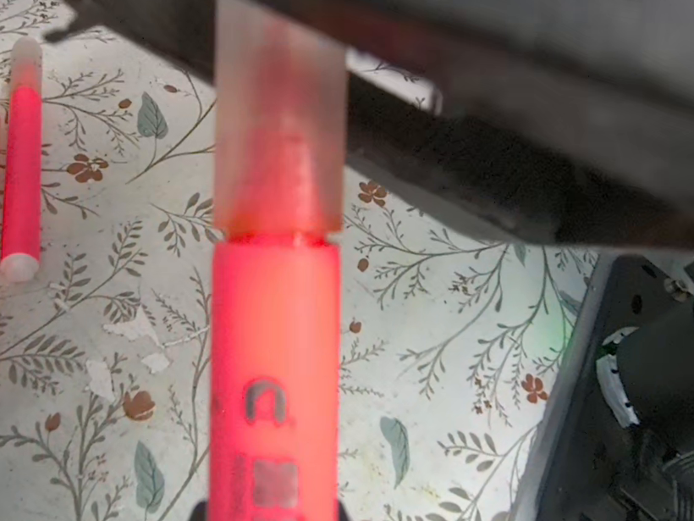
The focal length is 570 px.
What's the camera's distance to the surface at <52, 361>? A rough figure will do. -> 9 in.
Is the surface at <415, 479> more distant from the camera than 20 in? (Y/N) -> N.
closer to camera: the surface at <167, 460> or the surface at <369, 462>? -> The surface at <167, 460>.
